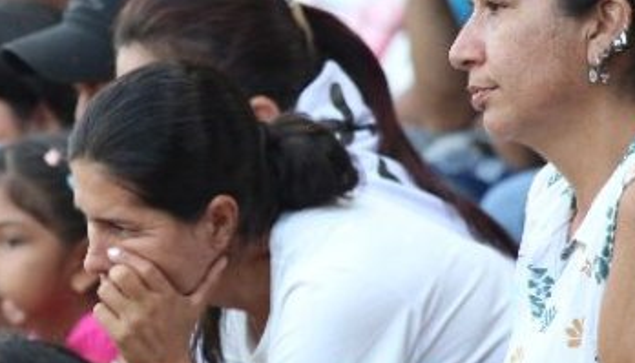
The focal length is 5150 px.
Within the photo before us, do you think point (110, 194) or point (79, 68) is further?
point (79, 68)

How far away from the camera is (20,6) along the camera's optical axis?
422 inches

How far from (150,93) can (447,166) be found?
356cm

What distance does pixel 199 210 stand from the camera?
7.60m

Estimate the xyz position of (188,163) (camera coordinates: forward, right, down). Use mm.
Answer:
(7529, -188, -27)

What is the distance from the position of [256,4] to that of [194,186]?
118cm

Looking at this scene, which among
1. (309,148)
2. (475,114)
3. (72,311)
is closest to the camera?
(309,148)

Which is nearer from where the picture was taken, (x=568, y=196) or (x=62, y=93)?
(x=568, y=196)

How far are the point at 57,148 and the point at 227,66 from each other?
36.3 inches

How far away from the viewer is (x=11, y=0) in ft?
35.5

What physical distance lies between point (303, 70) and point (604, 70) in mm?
1852

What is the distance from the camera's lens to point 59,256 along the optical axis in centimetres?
946

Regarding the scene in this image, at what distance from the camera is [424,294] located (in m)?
7.74

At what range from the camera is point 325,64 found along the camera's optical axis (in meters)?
8.93

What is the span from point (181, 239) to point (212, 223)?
0.06 metres

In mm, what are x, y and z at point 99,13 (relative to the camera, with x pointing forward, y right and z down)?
(9741, -412, -318)

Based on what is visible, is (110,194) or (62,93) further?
(62,93)

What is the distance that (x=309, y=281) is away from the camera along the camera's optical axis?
299 inches

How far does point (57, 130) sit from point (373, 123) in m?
1.47

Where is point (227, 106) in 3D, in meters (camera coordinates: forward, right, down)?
(7.60, -0.13, -0.11)

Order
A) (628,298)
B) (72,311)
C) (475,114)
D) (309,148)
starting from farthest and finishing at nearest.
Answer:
(475,114) > (72,311) > (309,148) > (628,298)

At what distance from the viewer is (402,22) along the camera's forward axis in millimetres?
13454

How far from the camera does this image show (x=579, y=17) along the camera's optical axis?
22.9 feet
